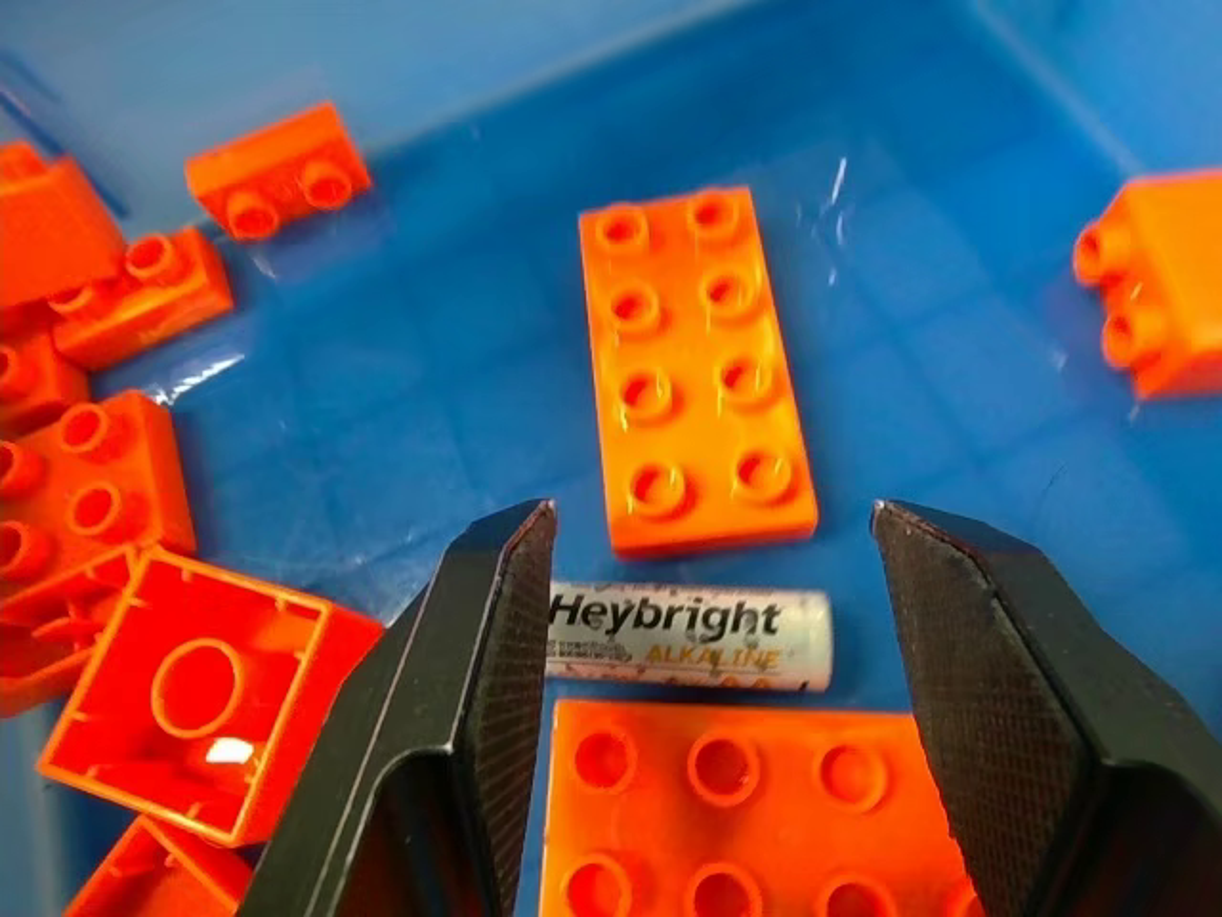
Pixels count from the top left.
Does the long orange brick near 699,373 stay within the width that fits between gripper fingers opened to 0.073 metres?
A) Yes B) No
A)
Which vertical direction in the image is the battery from the long orange brick near 699,373? Select up or down.
A) down B) up
A)
